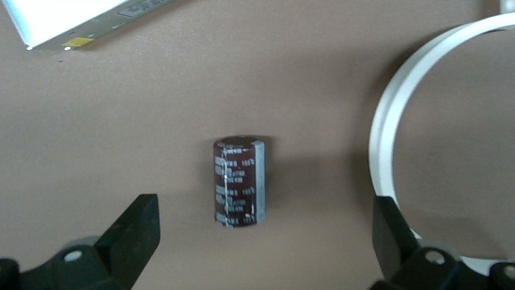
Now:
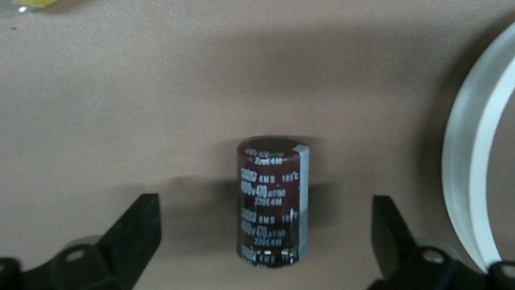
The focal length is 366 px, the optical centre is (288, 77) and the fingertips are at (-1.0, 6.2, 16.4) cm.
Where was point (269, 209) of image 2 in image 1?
[233, 185]
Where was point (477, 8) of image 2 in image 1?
[391, 39]
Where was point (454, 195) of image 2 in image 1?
[375, 177]
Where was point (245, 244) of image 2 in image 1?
[219, 211]
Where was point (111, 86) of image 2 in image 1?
[126, 100]
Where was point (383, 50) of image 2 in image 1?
[322, 70]
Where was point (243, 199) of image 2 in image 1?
[217, 178]
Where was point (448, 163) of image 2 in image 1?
[371, 152]
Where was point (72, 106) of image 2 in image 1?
[100, 115]
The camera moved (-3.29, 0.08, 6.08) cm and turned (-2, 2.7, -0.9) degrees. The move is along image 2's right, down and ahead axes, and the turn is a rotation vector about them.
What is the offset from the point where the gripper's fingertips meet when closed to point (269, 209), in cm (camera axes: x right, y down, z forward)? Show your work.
In image 1: (233, 185)
Lens distortion: small
With the camera's turn undone = (233, 185) rotated by (2, -2.7, 0.9) degrees = (214, 171)
Shift in x = 214 - 269 = -55 px
Pixels from centre = 214 - 288 = -74 px
Depth = (focal length × move right - pixels from centre × move ahead) / shift = (366 × (-3.29) - (-74) × 6.08) / (-55) = (-1204.14 - (-449.92)) / (-55) = -754.22 / (-55) = 13.7 cm
Right of the camera = (x - centre x) × depth / focal length = (269 - 288) × 13.7 / 366 = -0.7 cm
Down from the camera = (y - centre y) × depth / focal length = (209 - 77) × 13.7 / 366 = 4.9 cm
Offset = (right, down, depth) - fingertips = (-0.7, 4.9, 13.7) - (-1.0, 6.2, 16.4) = (0.3, -1.3, -2.7) cm
Would closing now pinch that exact spot? maybe
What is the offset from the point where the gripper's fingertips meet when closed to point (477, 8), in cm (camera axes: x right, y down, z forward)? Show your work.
In image 1: (391, 39)
Lens distortion: small
With the camera's turn undone = (391, 39) rotated by (2, -2.7, 0.9) degrees = (374, 28)
Shift in x = 374 - 477 = -103 px
Pixels from centre = 374 - 288 = 86 px
Depth = (focal length × move right - pixels from centre × move ahead) / shift = (366 × (-3.29) - 86 × 6.08) / (-103) = (-1204.14 - 522.88) / (-103) = -1727.02 / (-103) = 16.8 cm
Right of the camera = (x - centre x) × depth / focal length = (477 - 288) × 16.8 / 366 = 8.7 cm
Down from the camera = (y - centre y) × depth / focal length = (8 - 77) × 16.8 / 366 = -3.2 cm
Offset = (right, down, depth) - fingertips = (8.7, -3.2, 16.8) - (-1.0, 6.2, 16.4) = (9.7, -9.4, 0.4) cm
Would closing now pinch that exact spot? no
